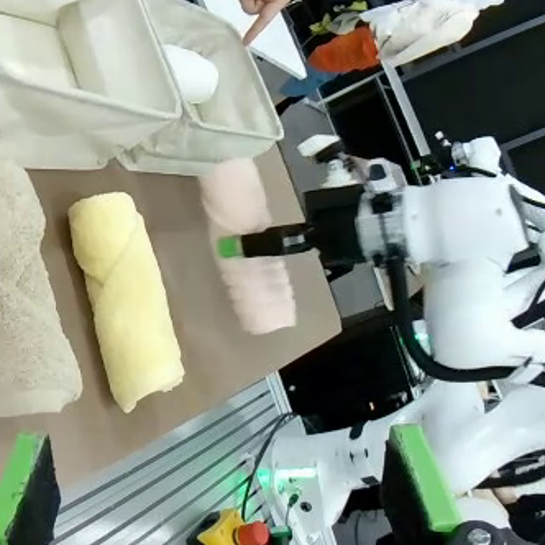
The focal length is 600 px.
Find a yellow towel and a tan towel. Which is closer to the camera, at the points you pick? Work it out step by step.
Yellow towel: at (109, 237), depth ≈ 58.6 cm
Tan towel: at (18, 358), depth ≈ 42.2 cm
Compare the depths: 42.2 < 58.6
Closer to the camera: tan towel
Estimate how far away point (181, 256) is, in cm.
79.6
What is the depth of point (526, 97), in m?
3.895
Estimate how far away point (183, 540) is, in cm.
81.4
